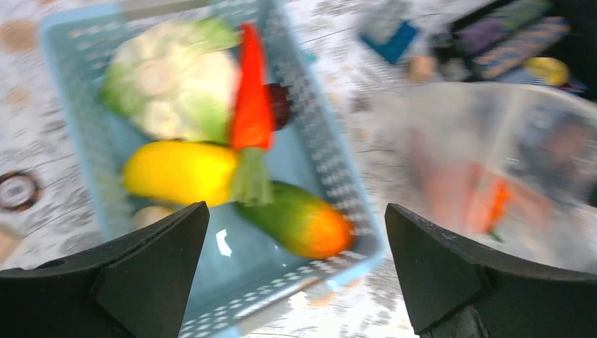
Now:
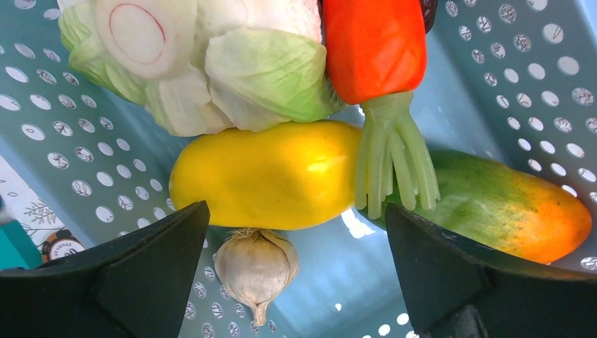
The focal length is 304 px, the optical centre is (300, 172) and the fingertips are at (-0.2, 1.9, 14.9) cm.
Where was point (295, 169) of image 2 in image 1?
[200, 170]
